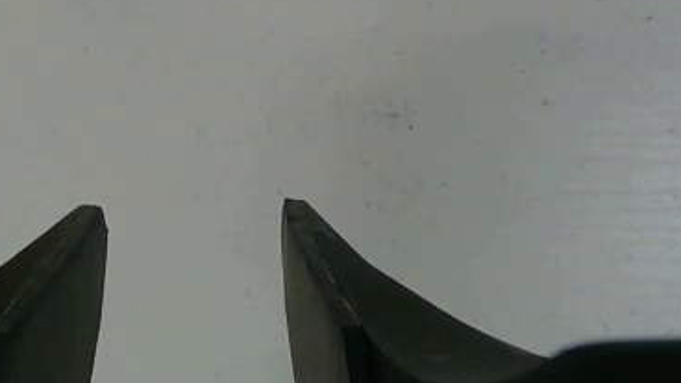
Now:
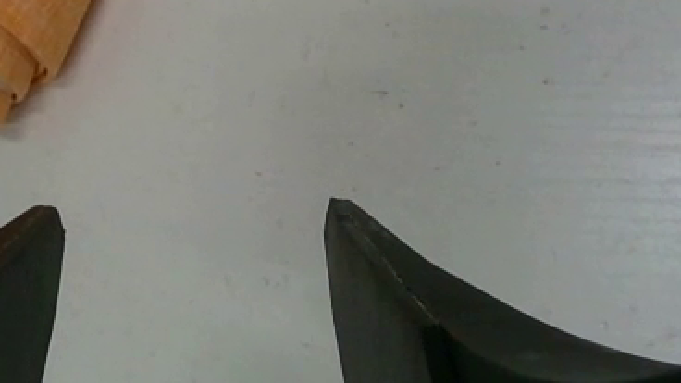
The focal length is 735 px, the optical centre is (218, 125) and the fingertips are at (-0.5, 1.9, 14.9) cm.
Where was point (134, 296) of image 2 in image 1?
[159, 310]
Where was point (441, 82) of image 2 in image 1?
[447, 104]
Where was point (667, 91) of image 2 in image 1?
[656, 109]
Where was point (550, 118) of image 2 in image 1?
[548, 135]
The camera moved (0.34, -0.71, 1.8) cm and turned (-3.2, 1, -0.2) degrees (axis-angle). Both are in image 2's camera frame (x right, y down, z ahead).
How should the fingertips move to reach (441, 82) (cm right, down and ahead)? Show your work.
Same point in image 1: (447, 104)
Lens distortion: small
With the camera's turn undone = (447, 104) rotated by (3.2, -1, 0.2) degrees = (434, 64)
Disparity in y = 64 − 82 = -18 px
Pixels from centre = 64 − 125 = -61 px
Depth = (focal length × move down − pixels from centre × move ahead) / disparity = (735 × (-0.71) − (-61) × 1.8) / (-18) = (-521.85 − (-109.8)) / (-18) = -412.05 / (-18) = 22.9 cm
Right of the camera = (x − centre x) × depth / focal length = (441 − 218) × 22.9 / 735 = 6.9 cm
Down from the camera = (y − centre y) × depth / focal length = (82 − 125) × 22.9 / 735 = -1.3 cm
Offset = (right, down, depth) − fingertips = (6.9, -1.3, 22.9) − (-0.5, 1.9, 14.9) = (7.4, -3.2, 8.0) cm
Between the fingers? no
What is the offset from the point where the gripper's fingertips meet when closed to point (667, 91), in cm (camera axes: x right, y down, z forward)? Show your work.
Same point in image 1: (656, 109)
Lens distortion: small
With the camera's turn undone = (656, 109) rotated by (3.2, -1, 0.2) degrees = (640, 70)
Disparity in x = 640 − 667 = -27 px
Pixels from centre = 640 − 218 = 422 px
Depth = (focal length × move right − pixels from centre × move ahead) / disparity = (735 × 0.34 − 422 × 1.8) / (-27) = (249.9 − 759.6) / (-27) = -509.7 / (-27) = 18.9 cm
Right of the camera ≈ 11.7 cm
Down from the camera ≈ -0.9 cm
Offset = (right, down, depth) − fingertips = (11.7, -0.9, 18.9) − (-0.5, 1.9, 14.9) = (12.2, -2.8, 4.0) cm
Between the fingers? no
